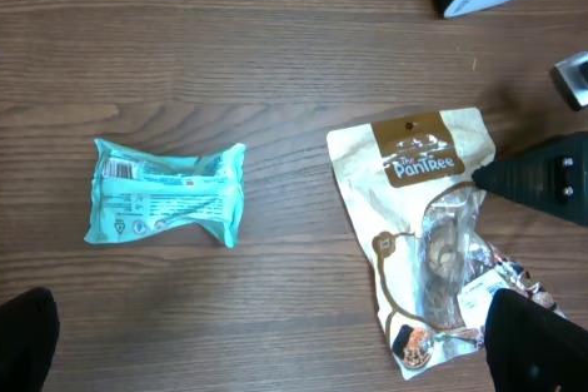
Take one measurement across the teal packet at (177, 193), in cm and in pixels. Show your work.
Actual size ≈ 12.3 cm
Endpoints: (92, 191), (243, 196)
Size in pixels = √((243 − 92)² + (196 − 191)²) = 151 px
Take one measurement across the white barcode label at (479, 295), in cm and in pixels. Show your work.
Actual size ≈ 5.7 cm
Endpoints: (464, 320), (496, 270)
Size in pixels = √((496 − 464)² + (320 − 270)²) = 59 px
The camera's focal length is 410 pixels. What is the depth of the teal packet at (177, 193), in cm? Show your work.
Distance = focal length × actual size ÷ size in pixels = 410 × 12.3 ÷ 151 = 33.4 cm
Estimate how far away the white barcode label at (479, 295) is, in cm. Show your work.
Distance = focal length × actual size ÷ size in pixels = 410 × 5.7 ÷ 59 = 39.6 cm
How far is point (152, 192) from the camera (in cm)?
31.9
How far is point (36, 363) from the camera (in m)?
0.086
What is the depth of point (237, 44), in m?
0.371
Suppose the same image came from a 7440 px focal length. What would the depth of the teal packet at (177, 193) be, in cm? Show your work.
Distance = focal length × actual size ÷ size in pixels = 7440 × 12.3 ÷ 151 = 606.0 cm
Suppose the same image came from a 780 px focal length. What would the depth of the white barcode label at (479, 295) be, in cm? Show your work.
Distance = focal length × actual size ÷ size in pixels = 780 × 5.7 ÷ 59 = 75.4 cm
